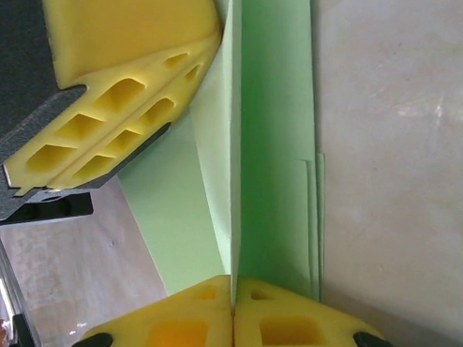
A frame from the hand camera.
Operator: I want to touch the paper at pixel 181,188. How should I move, in my own frame?
Robot: 0.018 meters left, 0.008 meters up and 0.039 meters forward, gripper frame.
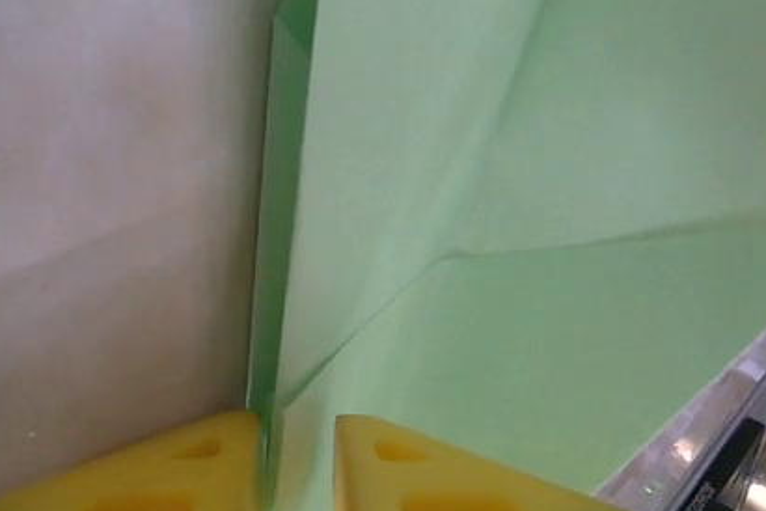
Operator: I want to touch the paper at pixel 586,146. How should I move, in my own frame?
Robot: 0.044 meters right, 0.027 meters up and 0.035 meters forward, gripper frame.
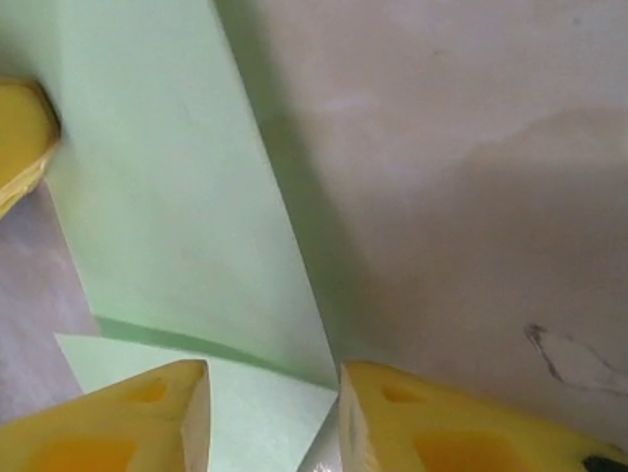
Operator: I want to touch the paper at pixel 268,415. How should I move, in my own frame?
Robot: 0.001 meters left, 0.030 meters down and 0.022 meters forward, gripper frame.
